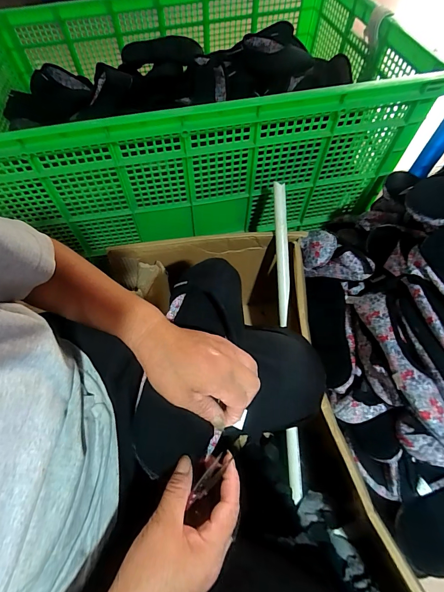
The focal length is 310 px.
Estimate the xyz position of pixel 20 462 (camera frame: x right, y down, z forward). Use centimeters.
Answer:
(-16.9, 13.4, 26.8)

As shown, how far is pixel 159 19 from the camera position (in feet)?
2.68

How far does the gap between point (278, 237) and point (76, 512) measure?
542mm

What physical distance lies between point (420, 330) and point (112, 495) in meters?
0.54

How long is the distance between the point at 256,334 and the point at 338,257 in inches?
14.39

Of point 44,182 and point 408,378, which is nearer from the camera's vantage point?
point 408,378

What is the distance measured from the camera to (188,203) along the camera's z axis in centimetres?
69.9

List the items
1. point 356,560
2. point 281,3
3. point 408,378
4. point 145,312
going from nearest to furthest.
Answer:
point 145,312 → point 408,378 → point 356,560 → point 281,3

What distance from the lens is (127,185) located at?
2.039ft

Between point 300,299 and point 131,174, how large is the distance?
425mm

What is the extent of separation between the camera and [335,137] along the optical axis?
2.045 feet

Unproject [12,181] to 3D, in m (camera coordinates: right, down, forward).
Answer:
(-0.423, -0.236, 0.558)

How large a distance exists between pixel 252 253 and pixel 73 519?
0.55 m

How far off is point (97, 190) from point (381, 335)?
0.61 meters

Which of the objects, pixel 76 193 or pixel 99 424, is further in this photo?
pixel 76 193

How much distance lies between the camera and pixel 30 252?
0.29 meters

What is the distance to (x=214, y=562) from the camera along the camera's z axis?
290 millimetres

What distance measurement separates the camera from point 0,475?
25.1 centimetres

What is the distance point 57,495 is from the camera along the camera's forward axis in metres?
0.31

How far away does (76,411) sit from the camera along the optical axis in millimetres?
340

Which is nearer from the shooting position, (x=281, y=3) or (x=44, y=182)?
(x=44, y=182)

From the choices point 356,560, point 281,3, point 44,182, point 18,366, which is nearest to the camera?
point 18,366

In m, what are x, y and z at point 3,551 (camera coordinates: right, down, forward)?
(-0.170, 0.190, 0.255)
